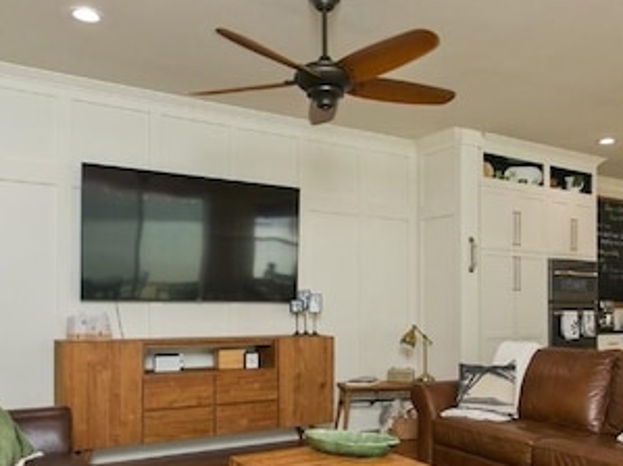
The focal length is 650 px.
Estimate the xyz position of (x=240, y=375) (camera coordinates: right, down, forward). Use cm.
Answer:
(-51, 106, 471)

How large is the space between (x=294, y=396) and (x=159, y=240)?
1.53 m

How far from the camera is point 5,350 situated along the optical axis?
434 centimetres

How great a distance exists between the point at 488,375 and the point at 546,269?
7.92ft

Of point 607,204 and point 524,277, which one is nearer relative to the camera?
point 524,277

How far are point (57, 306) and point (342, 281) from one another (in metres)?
2.25

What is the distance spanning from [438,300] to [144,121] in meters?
2.79

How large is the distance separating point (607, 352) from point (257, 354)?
2.54 m

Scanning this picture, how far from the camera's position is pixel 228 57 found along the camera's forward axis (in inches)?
164

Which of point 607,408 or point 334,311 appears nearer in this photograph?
point 607,408

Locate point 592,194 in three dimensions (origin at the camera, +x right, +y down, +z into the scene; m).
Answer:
(2.89, -0.38, 6.47)

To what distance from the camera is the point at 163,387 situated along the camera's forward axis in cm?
442

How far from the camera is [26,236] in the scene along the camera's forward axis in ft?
14.8

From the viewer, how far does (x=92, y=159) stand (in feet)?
15.6

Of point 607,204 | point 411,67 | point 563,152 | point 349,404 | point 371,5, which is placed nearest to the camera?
point 371,5

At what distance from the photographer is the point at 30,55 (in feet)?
14.1

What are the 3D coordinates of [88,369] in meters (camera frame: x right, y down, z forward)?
(-1.41, 0.89, 4.20)

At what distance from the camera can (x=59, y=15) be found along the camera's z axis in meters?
3.73

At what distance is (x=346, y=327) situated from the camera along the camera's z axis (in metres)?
5.54

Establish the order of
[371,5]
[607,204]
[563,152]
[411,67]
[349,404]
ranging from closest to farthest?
[371,5] → [411,67] → [349,404] → [563,152] → [607,204]

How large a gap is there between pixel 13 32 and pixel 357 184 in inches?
111

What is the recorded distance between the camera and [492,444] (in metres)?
3.36

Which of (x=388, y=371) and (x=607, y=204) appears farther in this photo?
(x=607, y=204)
